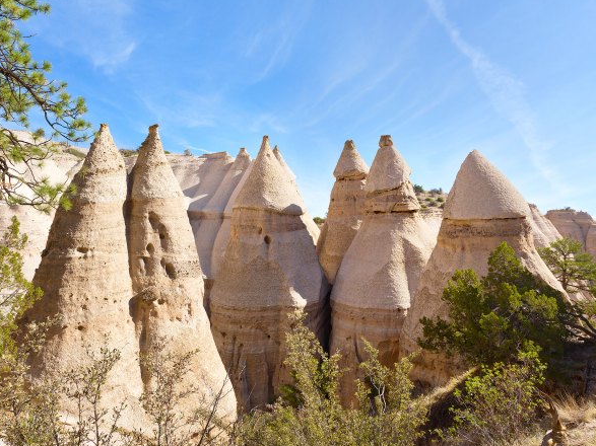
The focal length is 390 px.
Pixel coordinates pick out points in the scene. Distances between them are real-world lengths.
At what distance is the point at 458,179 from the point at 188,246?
8.32 metres

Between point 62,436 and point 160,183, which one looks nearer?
point 62,436

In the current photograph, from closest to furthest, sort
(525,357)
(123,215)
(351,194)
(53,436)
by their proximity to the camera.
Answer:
(53,436) < (525,357) < (123,215) < (351,194)

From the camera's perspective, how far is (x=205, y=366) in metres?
8.50

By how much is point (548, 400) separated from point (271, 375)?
26.5 ft

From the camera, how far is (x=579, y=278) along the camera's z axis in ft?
51.7

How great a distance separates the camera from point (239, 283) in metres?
13.2

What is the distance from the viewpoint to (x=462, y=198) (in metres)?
11.5

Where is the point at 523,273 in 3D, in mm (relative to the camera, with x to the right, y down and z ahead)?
(5153, 1144, 8975)

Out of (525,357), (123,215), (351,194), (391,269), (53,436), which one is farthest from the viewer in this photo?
(351,194)

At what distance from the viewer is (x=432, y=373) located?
10.8 meters

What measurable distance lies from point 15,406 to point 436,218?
20.6 metres

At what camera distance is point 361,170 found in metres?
17.2

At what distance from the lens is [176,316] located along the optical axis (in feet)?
27.4

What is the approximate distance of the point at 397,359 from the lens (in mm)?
12728

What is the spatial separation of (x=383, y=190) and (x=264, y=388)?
7.95 m

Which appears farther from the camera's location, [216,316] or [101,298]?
[216,316]

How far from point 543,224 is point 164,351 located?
2649cm

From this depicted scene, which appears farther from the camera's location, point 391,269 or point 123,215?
point 391,269

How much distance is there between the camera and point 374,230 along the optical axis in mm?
14137

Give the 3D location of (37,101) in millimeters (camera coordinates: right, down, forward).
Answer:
(-3236, -1506, 4779)

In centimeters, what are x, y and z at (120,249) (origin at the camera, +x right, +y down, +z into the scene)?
(-348, 52, 762)

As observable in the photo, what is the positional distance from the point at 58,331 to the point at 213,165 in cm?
2108
